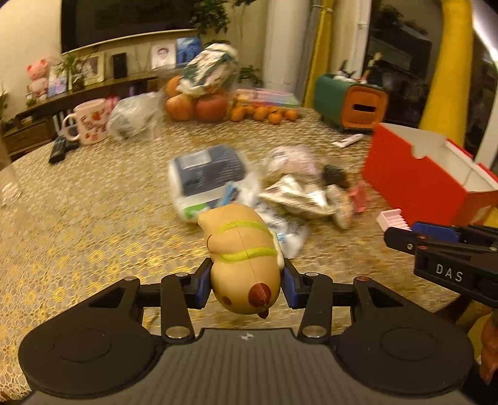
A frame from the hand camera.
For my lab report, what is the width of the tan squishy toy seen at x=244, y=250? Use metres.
0.040
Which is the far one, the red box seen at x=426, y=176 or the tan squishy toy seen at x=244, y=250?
red box
